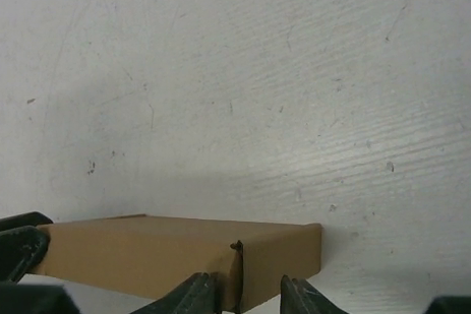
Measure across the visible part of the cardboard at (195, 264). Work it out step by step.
True size ~ 14.1 cm
Opposite edges: (44, 257), (319, 270)
Size in pixels = sqrt((319 - 44)**2 + (270 - 257)**2) = 275 px
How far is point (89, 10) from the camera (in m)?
0.333
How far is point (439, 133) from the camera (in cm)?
18.8
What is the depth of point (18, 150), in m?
0.363
